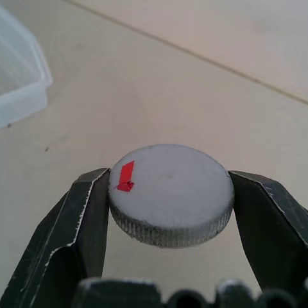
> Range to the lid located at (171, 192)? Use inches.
3.4 inches
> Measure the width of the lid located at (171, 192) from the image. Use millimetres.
43 millimetres
